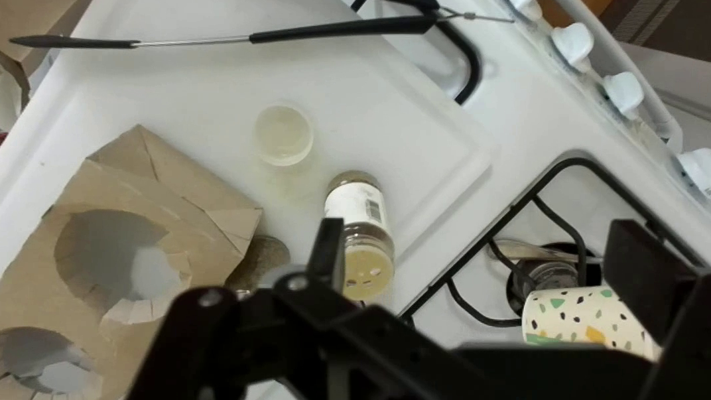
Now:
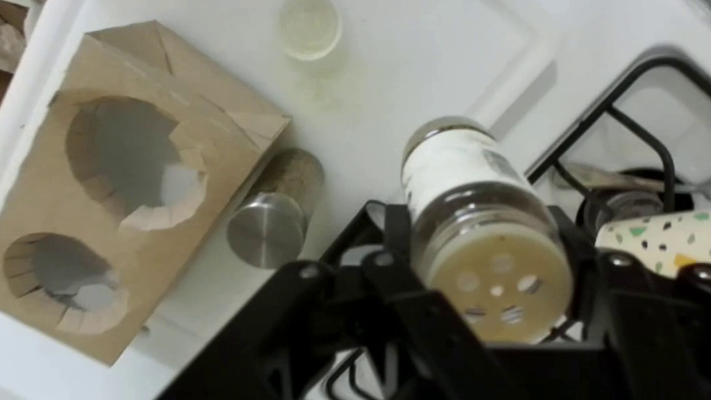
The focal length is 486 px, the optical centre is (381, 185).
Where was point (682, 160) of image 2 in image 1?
[593, 236]
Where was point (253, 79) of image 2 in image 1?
[228, 176]
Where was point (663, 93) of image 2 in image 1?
[577, 182]
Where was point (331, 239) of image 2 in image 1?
hidden
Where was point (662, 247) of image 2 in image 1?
[576, 319]
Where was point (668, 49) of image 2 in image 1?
[580, 152]
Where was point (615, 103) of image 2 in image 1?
[539, 194]
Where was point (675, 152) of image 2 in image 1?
[586, 230]
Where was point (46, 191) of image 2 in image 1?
[30, 290]
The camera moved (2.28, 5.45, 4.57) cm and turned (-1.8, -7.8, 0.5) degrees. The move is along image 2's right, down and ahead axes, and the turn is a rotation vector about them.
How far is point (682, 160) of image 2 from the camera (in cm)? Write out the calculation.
Match in image 1: (593, 236)
Lens distortion: small
With the camera's turn undone = (593, 236) rotated by (1.8, 7.8, -0.5) degrees = (677, 221)
Shift in y = 221 - 160 = 61 px
Pixels from centre = 221 - 185 = 36 px
Depth = (focal length × move down - pixels from centre × move ahead) / shift = (486 × 5.45 - 36 × 4.57) / 61 = (2648.7 - 164.52) / 61 = 2484.18 / 61 = 40.7 cm
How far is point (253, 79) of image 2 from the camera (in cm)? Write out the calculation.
Match in image 1: (228, 176)
Lens distortion: small
With the camera's turn undone = (228, 176) rotated by (1.8, 7.8, -0.5) degrees = (298, 162)
Shift in y = 162 - 79 = 83 px
Pixels from centre = 162 - 185 = -23 px
Depth = (focal length × move down - pixels from centre × move ahead) / shift = (486 × 5.45 - (-23) × 4.57) / 83 = (2648.7 - (-105.11)) / 83 = 2753.81 / 83 = 33.2 cm
